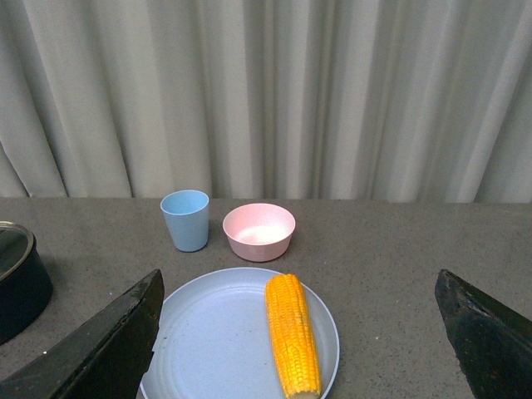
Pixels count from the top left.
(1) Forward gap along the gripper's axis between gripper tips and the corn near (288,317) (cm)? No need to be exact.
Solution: 18
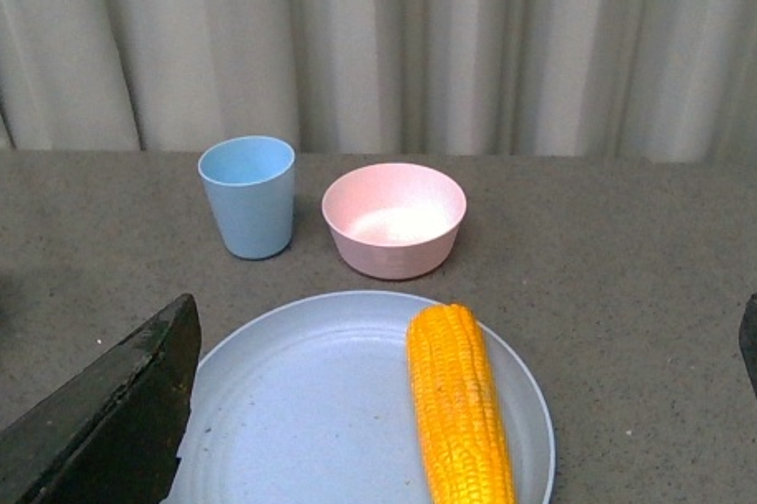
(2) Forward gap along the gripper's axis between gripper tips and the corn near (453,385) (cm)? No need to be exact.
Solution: 18
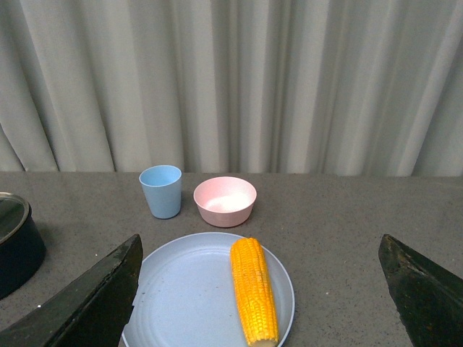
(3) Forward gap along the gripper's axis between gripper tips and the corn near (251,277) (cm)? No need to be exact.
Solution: 18
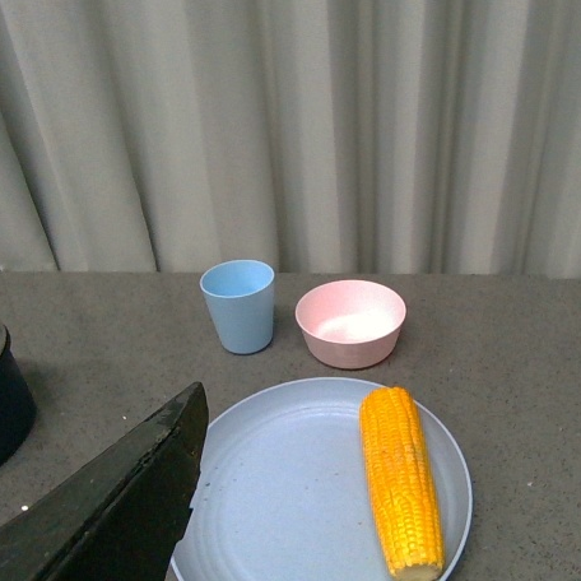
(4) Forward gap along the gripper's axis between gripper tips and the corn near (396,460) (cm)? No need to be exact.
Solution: 18
